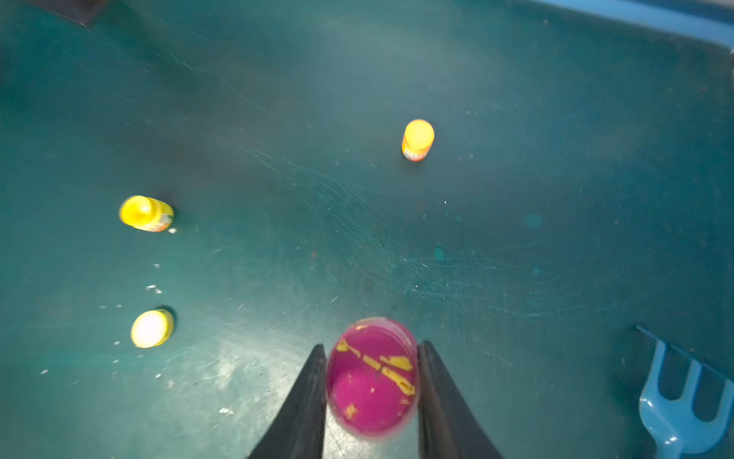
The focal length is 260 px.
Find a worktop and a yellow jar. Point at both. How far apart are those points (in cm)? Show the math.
Worktop: pixel (516, 159), depth ≈ 32.6 cm
Yellow jar: pixel (146, 214), depth ≈ 27.7 cm
Offset in the image plane ≈ 43.2 cm
Depth offset = 32.6 − 27.7 = 4.9 cm
Straight-line distance = √(offset in the image plane² + depth offset²) = √(43.2² + 4.9²) = 43.5 cm
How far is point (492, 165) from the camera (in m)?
0.32
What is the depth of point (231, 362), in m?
0.27
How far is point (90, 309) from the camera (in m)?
0.28
